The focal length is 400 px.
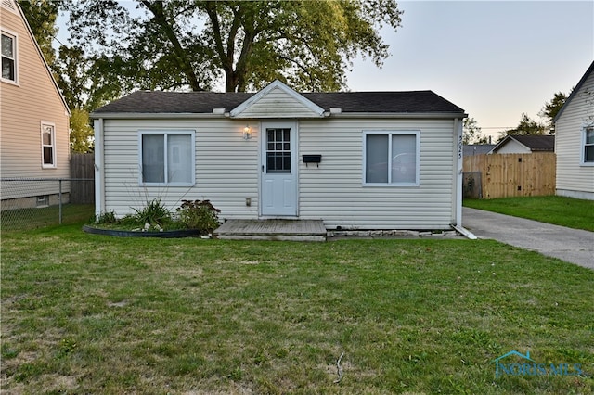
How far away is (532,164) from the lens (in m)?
16.9

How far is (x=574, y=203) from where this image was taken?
1386 centimetres

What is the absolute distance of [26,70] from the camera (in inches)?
512

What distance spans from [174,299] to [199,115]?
227 inches

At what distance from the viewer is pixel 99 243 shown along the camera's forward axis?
23.3 feet

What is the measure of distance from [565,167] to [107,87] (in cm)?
2012

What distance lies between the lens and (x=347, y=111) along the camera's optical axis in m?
8.84

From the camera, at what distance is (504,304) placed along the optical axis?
12.8 feet

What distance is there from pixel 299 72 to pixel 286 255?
49.8 feet

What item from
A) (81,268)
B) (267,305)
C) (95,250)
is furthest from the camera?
(95,250)

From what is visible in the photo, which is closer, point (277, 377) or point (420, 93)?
point (277, 377)

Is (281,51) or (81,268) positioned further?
(281,51)

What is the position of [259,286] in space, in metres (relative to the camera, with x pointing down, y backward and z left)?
(1.00, -4.45, 0.42)

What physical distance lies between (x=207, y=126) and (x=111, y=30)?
514 inches

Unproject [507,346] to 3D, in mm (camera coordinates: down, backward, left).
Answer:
(1092, -2924, -1541)

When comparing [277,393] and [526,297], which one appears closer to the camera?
[277,393]

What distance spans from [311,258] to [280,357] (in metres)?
3.31

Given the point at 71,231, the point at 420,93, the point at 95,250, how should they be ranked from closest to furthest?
the point at 95,250 → the point at 71,231 → the point at 420,93

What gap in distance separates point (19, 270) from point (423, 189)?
752 centimetres

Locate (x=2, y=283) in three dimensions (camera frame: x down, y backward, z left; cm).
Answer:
(96, -445, 328)

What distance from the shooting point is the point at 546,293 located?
4227mm

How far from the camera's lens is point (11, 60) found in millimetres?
12328

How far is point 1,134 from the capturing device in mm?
11781
